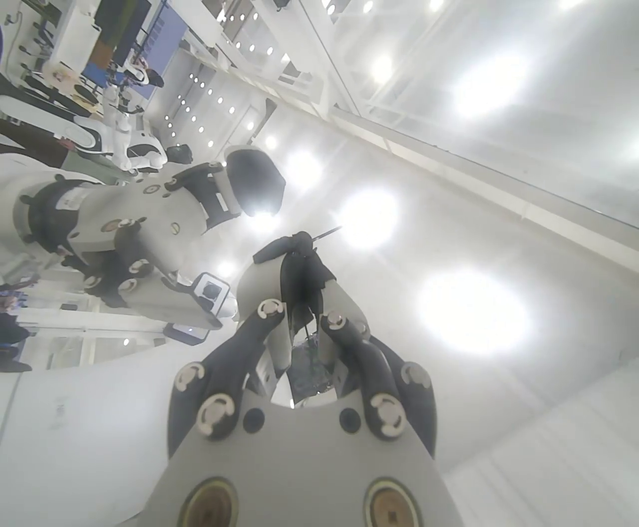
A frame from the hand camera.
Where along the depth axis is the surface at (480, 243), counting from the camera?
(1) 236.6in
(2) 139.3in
(2) 139.3in
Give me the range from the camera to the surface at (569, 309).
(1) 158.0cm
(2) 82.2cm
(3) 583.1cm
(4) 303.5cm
(4) 303.5cm
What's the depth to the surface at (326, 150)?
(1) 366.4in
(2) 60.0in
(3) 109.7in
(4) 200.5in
(4) 200.5in
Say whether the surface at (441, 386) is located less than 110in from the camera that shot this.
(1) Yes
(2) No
(2) No
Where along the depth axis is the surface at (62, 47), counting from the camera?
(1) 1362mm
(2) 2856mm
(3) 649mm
(1) 1362mm
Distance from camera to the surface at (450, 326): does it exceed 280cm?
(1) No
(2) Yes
(2) Yes
